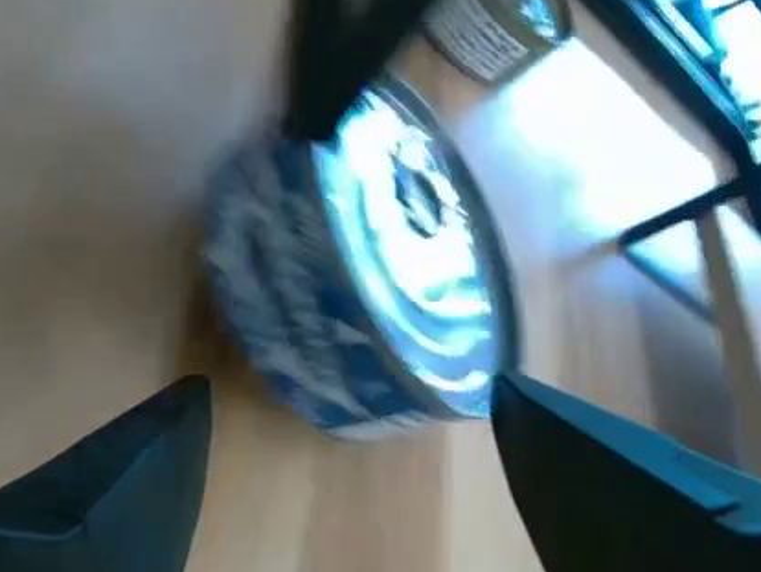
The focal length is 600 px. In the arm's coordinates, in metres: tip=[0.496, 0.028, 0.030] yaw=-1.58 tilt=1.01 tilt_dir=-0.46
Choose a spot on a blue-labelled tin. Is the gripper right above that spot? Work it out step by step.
Blue-labelled tin: pixel (355, 256)
Going straight down, the gripper lands at: (351, 400)
Offset right in the picture: about -0.008 m
Offset up in the picture: about 0.023 m
Picture right, in the arm's axes = (cos(yaw), sin(yaw)) = (cos(-1.58), sin(-1.58)) = (-0.009, -1.000)
Picture up, in the arm's axes = (-sin(yaw), cos(yaw)) = (1.000, -0.009)
Move = offset right * picture right + offset up * picture up = -0.008 * (-0.009, -1.000) + 0.023 * (1.000, -0.009) = (0.023, 0.008) m
Target = tip + move = (0.496, 0.028) + (0.023, 0.008) = (0.519, 0.036) m
Length of the move = sqrt(0.023^2 + 0.008^2) = 0.024 m
Lined up (within 0.02 m)? 0.024 >= 0.02, so no
